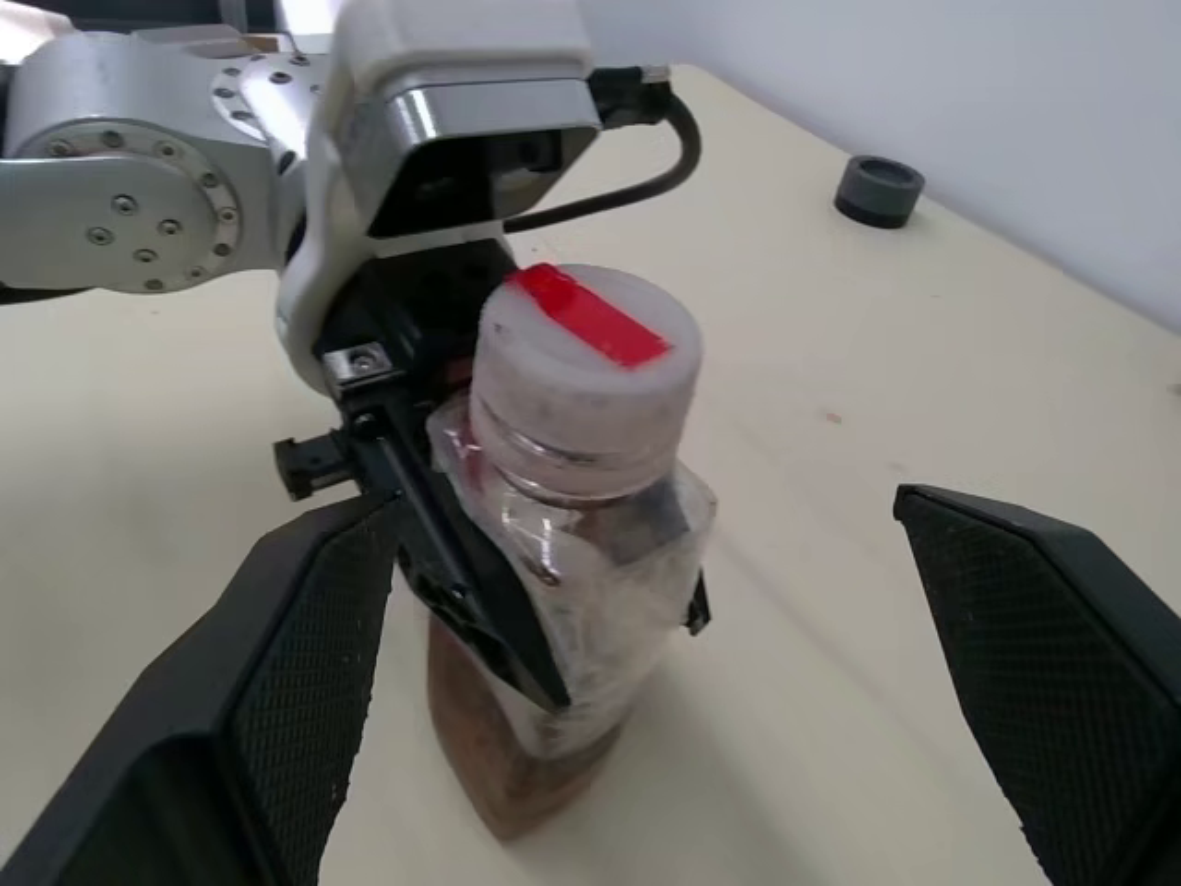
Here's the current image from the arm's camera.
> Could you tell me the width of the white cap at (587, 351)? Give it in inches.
1.4 inches
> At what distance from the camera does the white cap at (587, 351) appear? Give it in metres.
0.114 metres
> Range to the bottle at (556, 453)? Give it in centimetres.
11.5 centimetres
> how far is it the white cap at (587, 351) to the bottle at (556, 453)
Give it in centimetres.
1.7 centimetres
